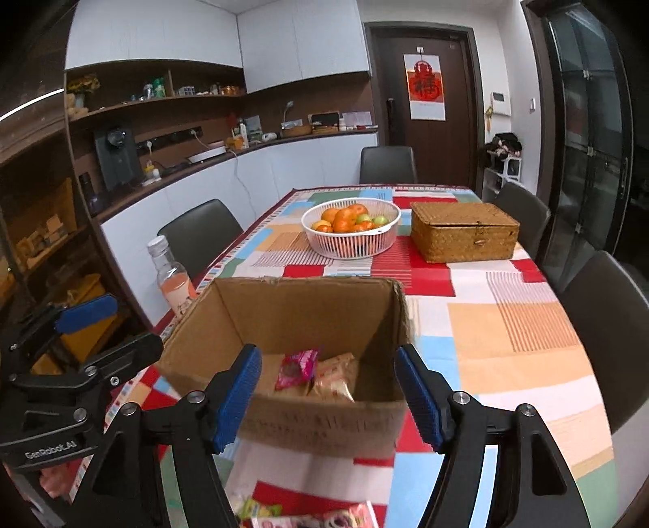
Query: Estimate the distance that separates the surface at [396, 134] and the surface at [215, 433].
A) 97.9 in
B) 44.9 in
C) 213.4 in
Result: A) 97.9 in
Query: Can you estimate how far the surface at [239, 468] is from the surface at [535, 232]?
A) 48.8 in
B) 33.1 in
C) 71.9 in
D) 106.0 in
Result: B) 33.1 in
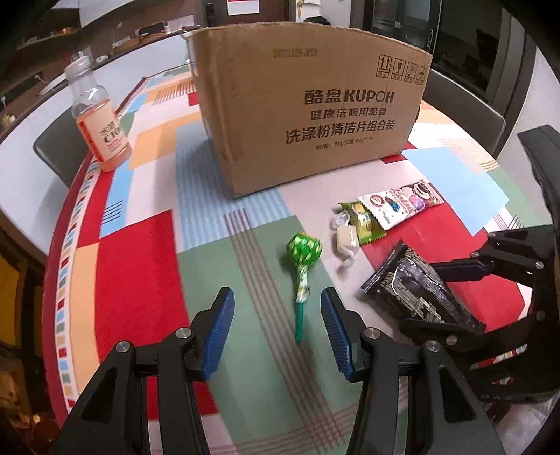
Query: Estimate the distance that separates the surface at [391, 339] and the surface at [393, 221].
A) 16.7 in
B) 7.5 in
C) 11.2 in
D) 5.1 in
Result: D) 5.1 in
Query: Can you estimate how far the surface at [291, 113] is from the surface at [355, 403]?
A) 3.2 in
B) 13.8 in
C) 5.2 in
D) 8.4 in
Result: D) 8.4 in
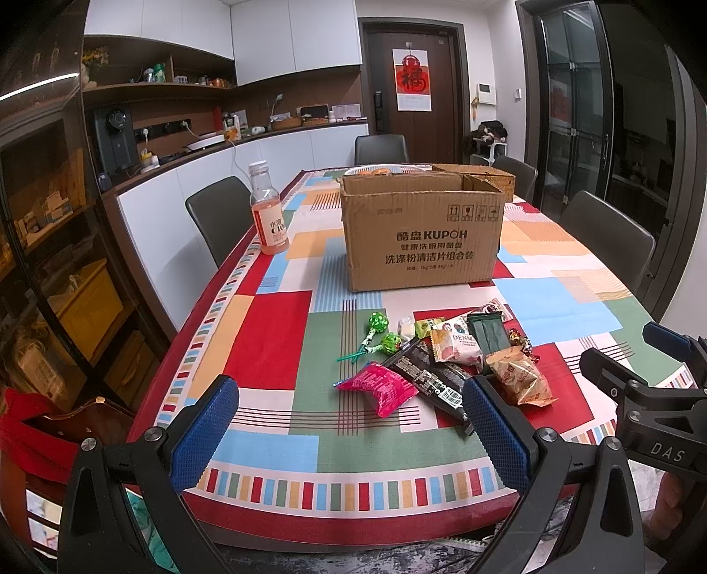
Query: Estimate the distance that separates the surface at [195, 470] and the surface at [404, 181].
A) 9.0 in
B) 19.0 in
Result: B) 19.0 in
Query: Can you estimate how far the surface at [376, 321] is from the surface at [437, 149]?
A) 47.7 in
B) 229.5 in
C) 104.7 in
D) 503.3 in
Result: C) 104.7 in
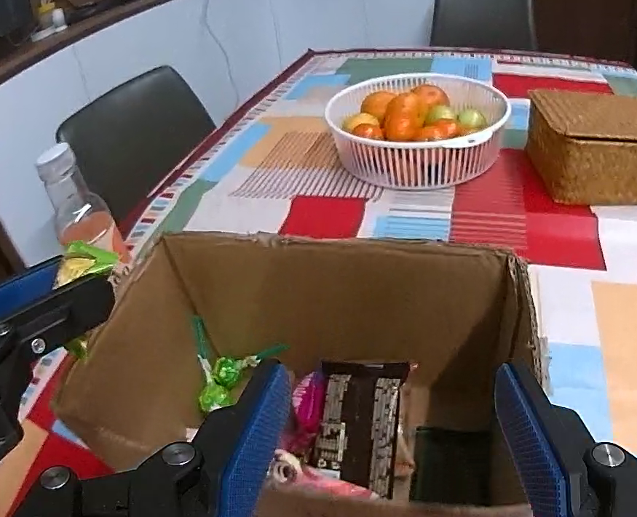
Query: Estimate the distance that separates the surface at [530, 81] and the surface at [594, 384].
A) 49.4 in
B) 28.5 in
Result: B) 28.5 in
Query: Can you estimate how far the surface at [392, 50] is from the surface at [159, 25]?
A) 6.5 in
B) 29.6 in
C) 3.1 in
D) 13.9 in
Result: B) 29.6 in
